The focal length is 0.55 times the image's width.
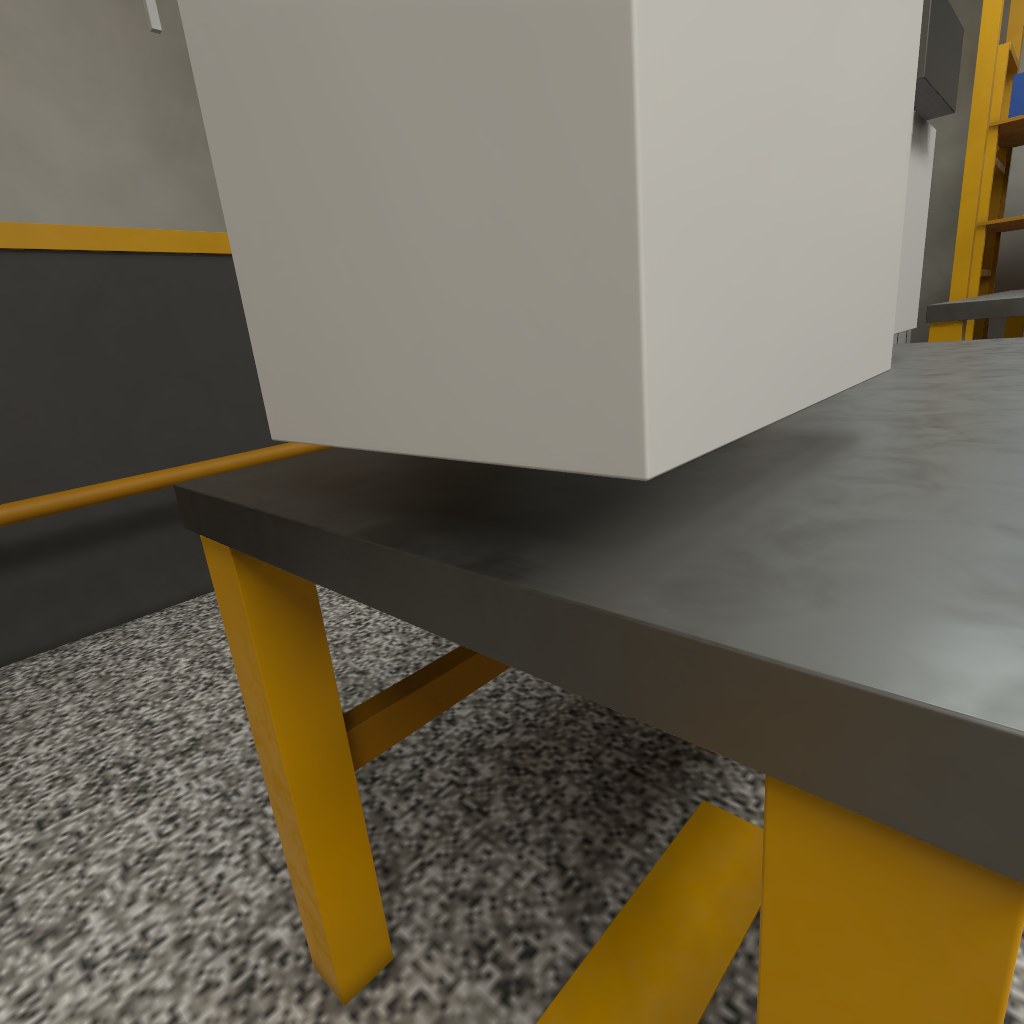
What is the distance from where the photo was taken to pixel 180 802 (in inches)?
45.54

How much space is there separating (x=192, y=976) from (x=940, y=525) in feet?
3.50

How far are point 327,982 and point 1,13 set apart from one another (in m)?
2.91

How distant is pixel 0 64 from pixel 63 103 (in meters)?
0.17

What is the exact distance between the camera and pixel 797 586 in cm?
25.7

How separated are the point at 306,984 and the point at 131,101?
9.329 feet

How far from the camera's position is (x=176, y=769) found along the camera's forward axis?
4.110 ft

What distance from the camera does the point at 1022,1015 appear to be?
68.8 cm

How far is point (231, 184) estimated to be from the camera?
0.42 m

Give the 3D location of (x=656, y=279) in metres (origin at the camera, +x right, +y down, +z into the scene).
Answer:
(0.059, -0.094, 0.238)

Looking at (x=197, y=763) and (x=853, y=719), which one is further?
(x=197, y=763)

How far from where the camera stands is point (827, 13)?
1.085ft

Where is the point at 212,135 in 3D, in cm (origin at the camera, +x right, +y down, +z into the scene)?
(-21.6, -27.2, 42.4)

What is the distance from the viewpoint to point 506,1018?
737 mm

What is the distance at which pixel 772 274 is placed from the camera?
1.059 ft

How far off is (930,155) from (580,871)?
54.66 inches

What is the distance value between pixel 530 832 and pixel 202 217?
262.4 centimetres

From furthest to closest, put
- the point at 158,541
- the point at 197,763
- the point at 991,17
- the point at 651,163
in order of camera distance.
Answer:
the point at 991,17 > the point at 158,541 > the point at 197,763 > the point at 651,163

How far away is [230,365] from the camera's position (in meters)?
2.15

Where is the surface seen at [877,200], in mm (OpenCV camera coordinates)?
(280, -238, 450)

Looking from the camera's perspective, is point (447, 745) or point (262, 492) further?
point (447, 745)

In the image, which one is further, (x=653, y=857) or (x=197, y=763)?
(x=197, y=763)

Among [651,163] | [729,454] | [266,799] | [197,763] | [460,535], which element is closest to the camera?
[651,163]
